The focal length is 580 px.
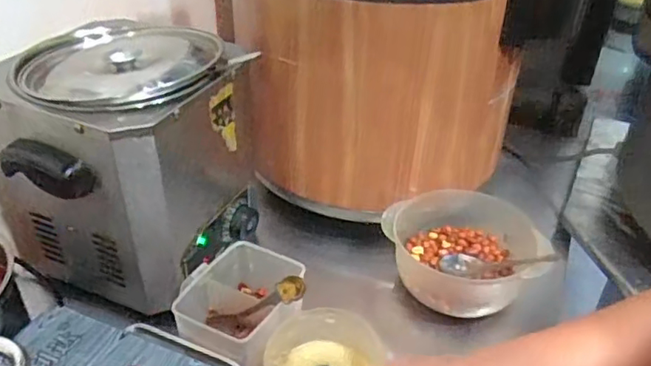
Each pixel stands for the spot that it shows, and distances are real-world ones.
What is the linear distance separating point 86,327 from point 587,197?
0.66 m

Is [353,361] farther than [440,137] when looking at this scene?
No

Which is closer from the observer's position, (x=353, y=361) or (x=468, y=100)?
(x=353, y=361)

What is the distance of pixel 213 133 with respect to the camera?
2.066ft

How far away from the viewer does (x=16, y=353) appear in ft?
1.34

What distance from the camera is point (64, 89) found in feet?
1.92

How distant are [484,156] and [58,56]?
509 millimetres

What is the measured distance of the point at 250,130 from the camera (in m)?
0.78

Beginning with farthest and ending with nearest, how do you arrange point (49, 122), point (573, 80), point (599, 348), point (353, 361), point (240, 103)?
point (573, 80) → point (240, 103) → point (353, 361) → point (49, 122) → point (599, 348)

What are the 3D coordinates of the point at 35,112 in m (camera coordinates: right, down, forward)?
(-0.261, -0.064, 0.536)

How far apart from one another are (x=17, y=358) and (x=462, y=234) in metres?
0.50

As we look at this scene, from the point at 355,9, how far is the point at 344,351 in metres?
0.35

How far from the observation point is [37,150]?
55.1 cm

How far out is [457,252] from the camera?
0.71 metres

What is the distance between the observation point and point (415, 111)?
27.01 inches

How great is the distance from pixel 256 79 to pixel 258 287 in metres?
0.25

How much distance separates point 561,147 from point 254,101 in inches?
21.78

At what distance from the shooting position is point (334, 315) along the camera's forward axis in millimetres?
602

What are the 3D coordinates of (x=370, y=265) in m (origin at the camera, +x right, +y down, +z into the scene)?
(0.061, 0.112, 0.783)

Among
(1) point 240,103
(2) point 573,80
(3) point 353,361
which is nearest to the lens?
(3) point 353,361

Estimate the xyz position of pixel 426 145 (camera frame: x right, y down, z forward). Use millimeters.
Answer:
(126, -47, 721)

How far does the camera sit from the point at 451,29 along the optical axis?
0.61 m
